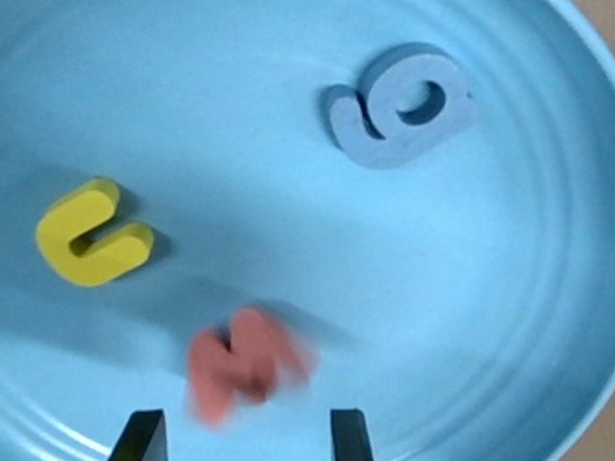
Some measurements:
**Find the depth of the point at (172, 194).**
176 mm

**Find the depth of the point at (52, 315).**
190 mm

**Find the depth of the point at (317, 200).**
180 mm

**Find the depth of the point at (33, 363).**
197 mm

**Find the depth of the point at (90, 286).**
187 mm

**Find the depth of the point at (476, 423).**
214 mm

**distance camera the point at (28, 72)**
155 mm

